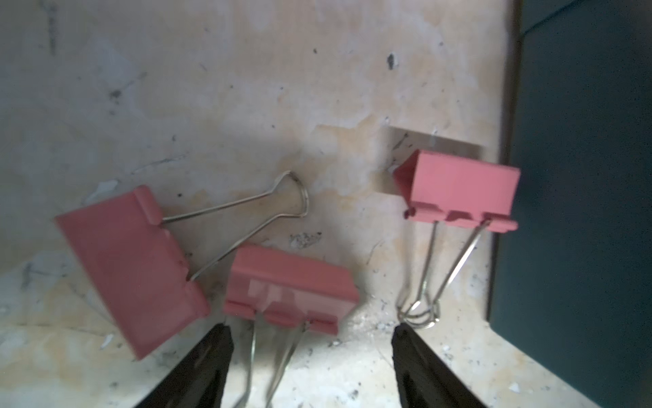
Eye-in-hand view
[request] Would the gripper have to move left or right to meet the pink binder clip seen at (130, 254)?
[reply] Left.
